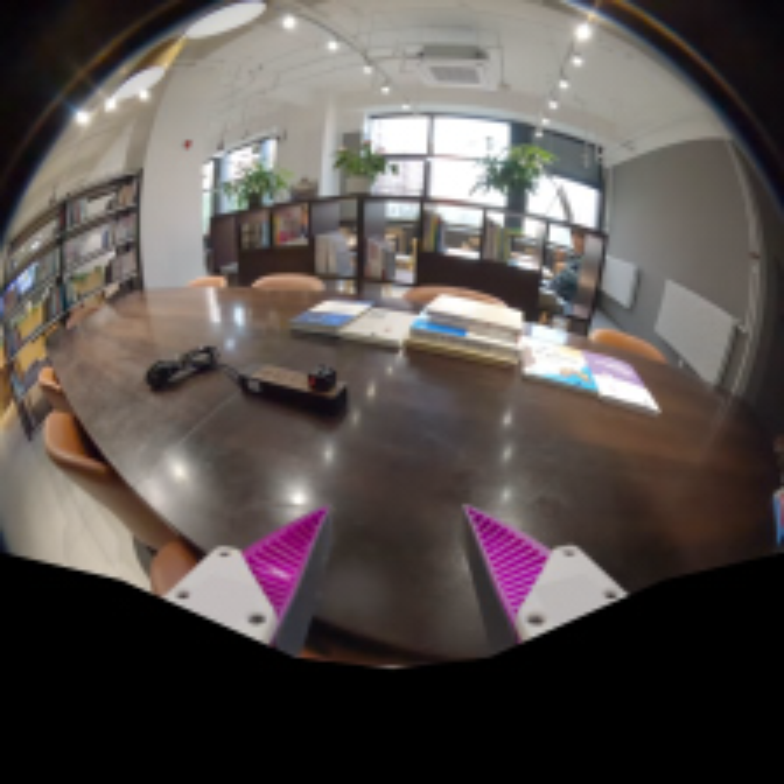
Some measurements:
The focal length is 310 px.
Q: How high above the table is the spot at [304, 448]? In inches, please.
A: about 0.0 in
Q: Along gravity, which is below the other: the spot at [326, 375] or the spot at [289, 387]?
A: the spot at [289, 387]
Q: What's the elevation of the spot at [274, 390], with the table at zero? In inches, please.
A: about 0.7 in
